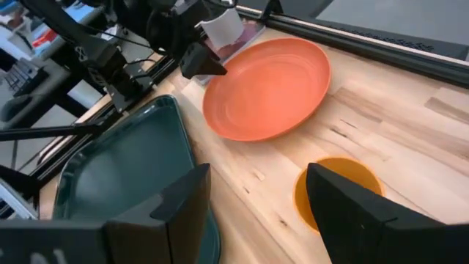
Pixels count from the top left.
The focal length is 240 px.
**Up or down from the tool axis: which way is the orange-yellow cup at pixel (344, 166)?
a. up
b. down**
b.

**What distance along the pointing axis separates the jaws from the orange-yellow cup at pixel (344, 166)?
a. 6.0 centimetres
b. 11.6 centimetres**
b.

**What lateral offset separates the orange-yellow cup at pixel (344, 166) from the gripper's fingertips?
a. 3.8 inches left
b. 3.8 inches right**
b.

